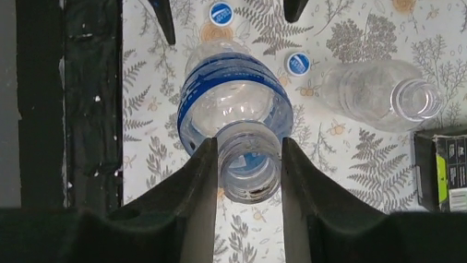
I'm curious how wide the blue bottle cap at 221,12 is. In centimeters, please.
2.7

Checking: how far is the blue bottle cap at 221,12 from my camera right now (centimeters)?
42.9

